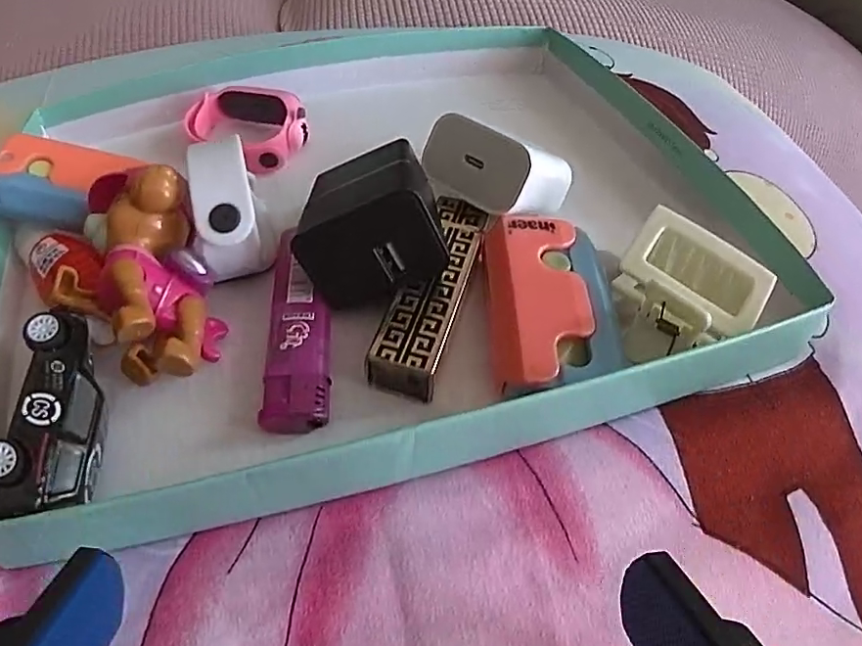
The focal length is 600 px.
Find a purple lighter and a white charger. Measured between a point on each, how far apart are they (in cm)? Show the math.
Purple lighter: pixel (298, 316), depth: about 18.6 cm
White charger: pixel (234, 236), depth: about 17.6 cm
Offset across the image: about 3.1 cm
Depth offset = 18.6 - 17.6 = 1.0 cm
Distance = sqrt(offset across the image^2 + depth offset^2) = sqrt(3.1^2 + 1.0^2) = 3.3 cm
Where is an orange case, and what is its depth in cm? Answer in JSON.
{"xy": [538, 302], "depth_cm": 17.5}
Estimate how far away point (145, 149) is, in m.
0.27
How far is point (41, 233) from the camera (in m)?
0.20
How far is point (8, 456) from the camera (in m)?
0.13
